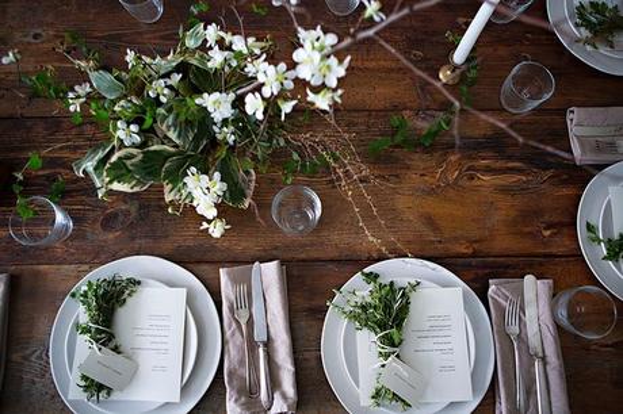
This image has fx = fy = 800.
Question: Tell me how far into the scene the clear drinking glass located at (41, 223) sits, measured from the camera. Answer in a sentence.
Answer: The clear drinking glass located at (41, 223) sits about 1.29m away.

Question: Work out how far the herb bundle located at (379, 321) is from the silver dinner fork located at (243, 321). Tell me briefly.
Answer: About 0.21m.

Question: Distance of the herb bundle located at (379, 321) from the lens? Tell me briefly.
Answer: About 1.20m.

